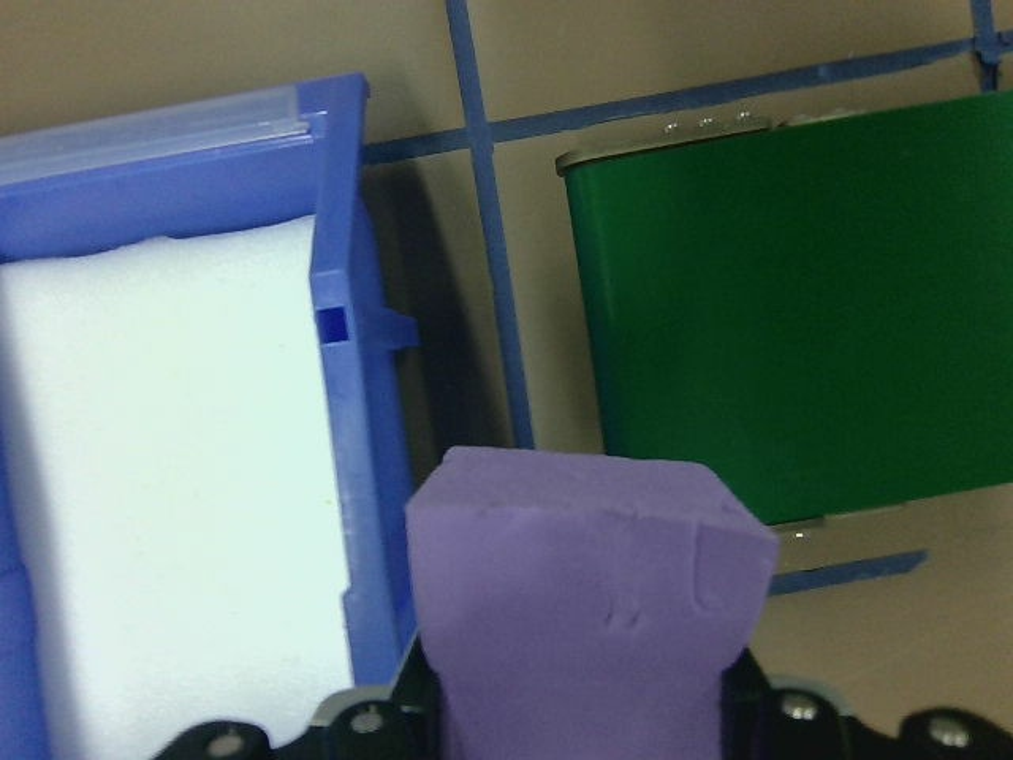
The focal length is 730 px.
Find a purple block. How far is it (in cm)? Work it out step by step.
Position in the image: (592, 586)
Edges: (417, 604), (762, 604)
Span in the image = 762 − 417 = 345 px
Actual span ≈ 6.5 cm
Depth = focal length × actual span ÷ span in the image = 730 × 6.5 ÷ 345 = 13.8 cm
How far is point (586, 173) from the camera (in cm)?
27.8
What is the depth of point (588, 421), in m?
0.351
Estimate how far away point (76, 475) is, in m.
0.320
